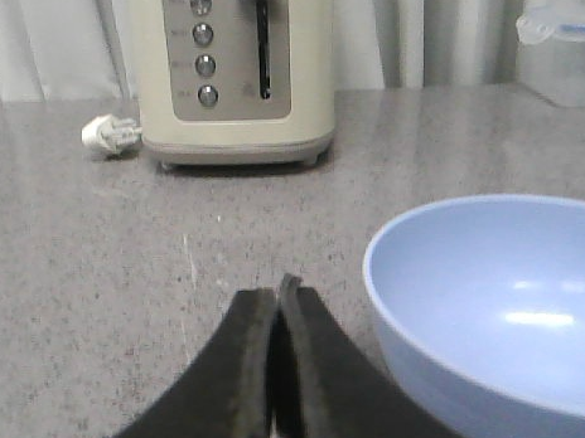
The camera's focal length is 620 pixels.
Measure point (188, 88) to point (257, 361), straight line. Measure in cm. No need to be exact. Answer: Somewhere around 36 cm.
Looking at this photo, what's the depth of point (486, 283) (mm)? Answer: 286 mm or so.
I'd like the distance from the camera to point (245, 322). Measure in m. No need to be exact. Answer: Approximately 0.10 m.
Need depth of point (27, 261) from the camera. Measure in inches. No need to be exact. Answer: Maybe 14 in.
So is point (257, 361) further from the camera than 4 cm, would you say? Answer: yes
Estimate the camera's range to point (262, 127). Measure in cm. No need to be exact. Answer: Close to 43 cm.
